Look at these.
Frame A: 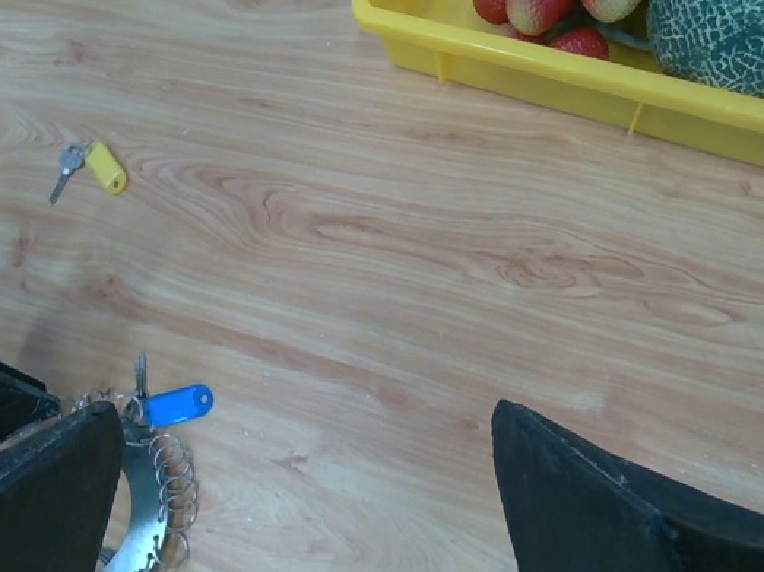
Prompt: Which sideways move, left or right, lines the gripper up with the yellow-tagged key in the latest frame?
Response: left

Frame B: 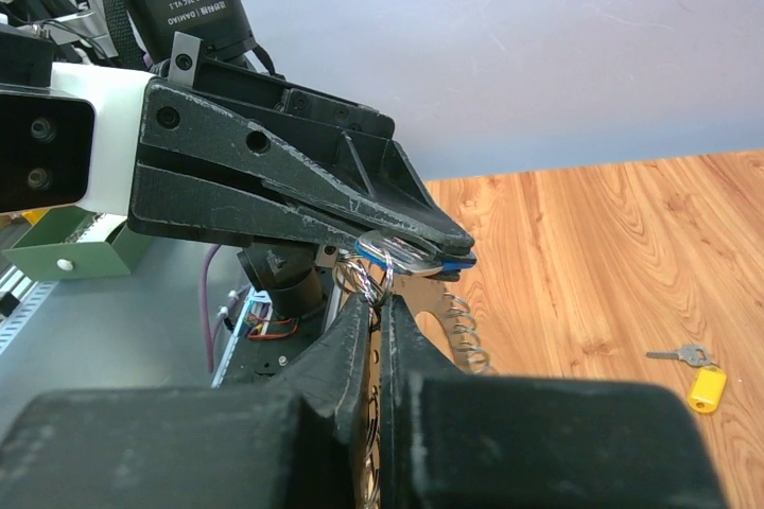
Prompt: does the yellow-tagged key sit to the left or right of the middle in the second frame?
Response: right

